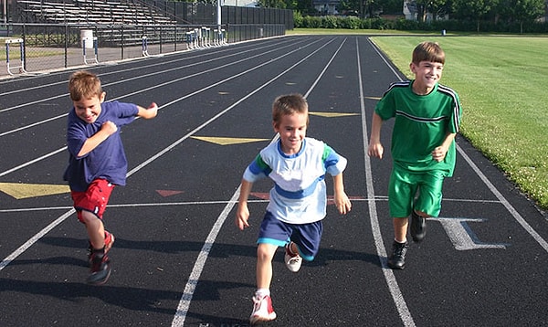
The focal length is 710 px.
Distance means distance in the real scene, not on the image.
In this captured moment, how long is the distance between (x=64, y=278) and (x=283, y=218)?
70.4 inches

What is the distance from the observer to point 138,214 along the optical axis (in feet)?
22.7

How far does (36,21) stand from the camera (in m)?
41.2

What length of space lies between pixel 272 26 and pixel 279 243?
245 feet

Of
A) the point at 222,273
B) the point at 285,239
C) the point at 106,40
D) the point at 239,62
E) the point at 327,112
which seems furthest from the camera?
the point at 106,40

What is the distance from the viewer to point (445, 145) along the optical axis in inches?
209

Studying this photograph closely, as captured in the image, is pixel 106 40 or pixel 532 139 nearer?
pixel 532 139

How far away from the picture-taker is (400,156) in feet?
17.9

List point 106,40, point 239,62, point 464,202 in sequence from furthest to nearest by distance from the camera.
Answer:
point 106,40 → point 239,62 → point 464,202

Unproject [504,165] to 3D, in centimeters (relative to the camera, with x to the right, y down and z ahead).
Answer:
(302, 3, 936)

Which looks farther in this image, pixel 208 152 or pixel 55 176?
pixel 208 152

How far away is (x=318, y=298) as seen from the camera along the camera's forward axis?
191 inches

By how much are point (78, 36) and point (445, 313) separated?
34194 mm

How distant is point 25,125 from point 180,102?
4.38 m

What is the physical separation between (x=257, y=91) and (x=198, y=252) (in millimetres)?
13361

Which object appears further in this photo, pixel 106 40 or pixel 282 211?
pixel 106 40

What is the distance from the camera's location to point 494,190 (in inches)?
321

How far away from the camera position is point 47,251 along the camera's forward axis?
18.9 ft

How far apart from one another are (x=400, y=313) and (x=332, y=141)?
22.5 ft

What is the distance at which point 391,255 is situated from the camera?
5.59m

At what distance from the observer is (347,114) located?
14594mm

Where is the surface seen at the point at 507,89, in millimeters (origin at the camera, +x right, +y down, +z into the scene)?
(6828, -2178, 20906)

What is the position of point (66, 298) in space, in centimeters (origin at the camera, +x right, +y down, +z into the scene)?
(-139, 90, 479)
